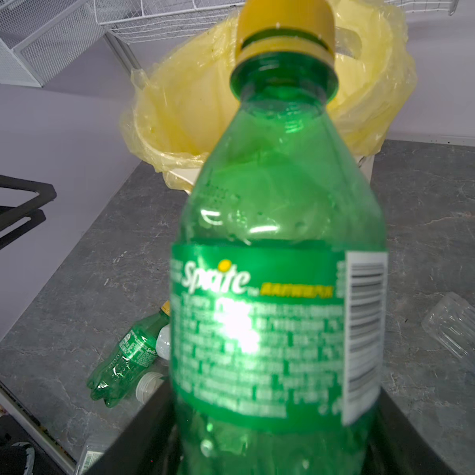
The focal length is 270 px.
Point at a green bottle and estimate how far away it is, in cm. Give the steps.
Location: (114, 378)
Endpoints: (119, 341), (149, 367)
Apparent span = sqrt((149 - 119)**2 + (367 - 341)**2) = 40 px
True span ~ 6.0 cm
Distance = focal length * true span / apparent span = 270 * 6.0 / 40 = 40.5 cm
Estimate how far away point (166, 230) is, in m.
0.60
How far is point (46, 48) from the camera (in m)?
0.46
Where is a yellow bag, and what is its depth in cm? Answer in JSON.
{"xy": [175, 122], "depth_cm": 33.2}
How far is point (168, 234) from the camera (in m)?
0.60
